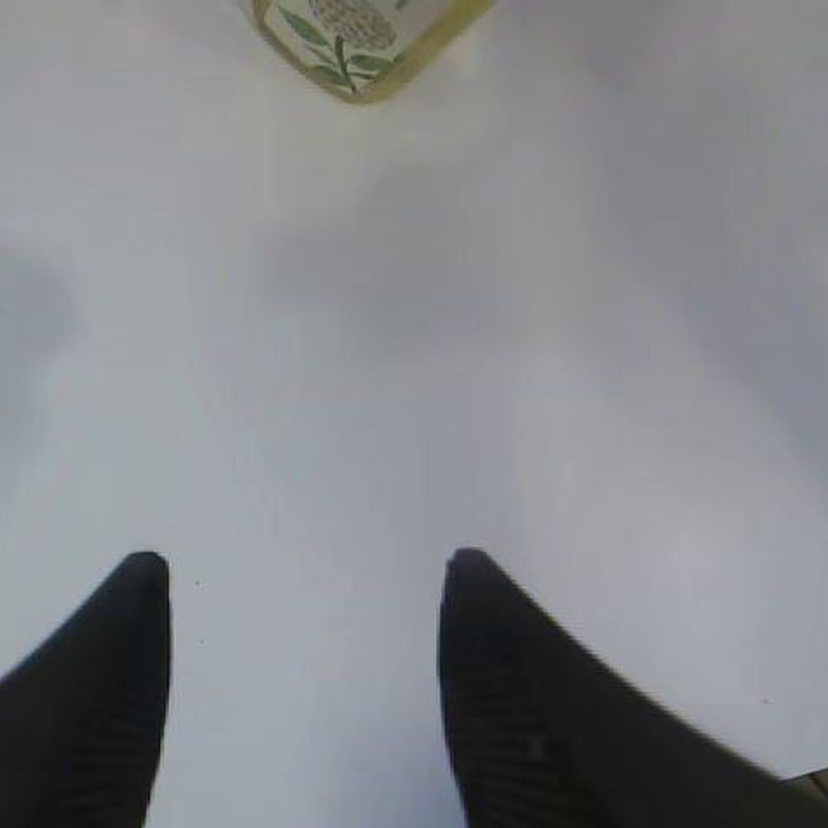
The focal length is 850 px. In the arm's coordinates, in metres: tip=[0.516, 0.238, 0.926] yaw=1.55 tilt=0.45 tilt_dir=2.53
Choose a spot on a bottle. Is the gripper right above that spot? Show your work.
Bottle: at (357, 47)
Where the gripper would land: (181, 492)
Error right in the picture ≈ 0.039 m
Error up in the picture ≈ 0.121 m
Picture right, in the arm's axes = (cos(yaw), sin(yaw)) = (cos(1.55), sin(1.55)) = (0.021, 1.000)
Picture up, in the arm's axes = (-sin(yaw), cos(yaw)) = (-1.000, 0.021)
Move = error right × picture right + error up × picture up = 0.039 × (0.021, 1.000) + 0.121 × (-1.000, 0.021) = (-0.120, 0.042) m
Target = tip + move = (0.516, 0.238) + (-0.120, 0.042) = (0.396, 0.280) m
Length of the move = √((-0.120)² + 0.042²) = 0.127 m
Lined up (within 0.02 m)? 0.127 ≥ 0.02, so no
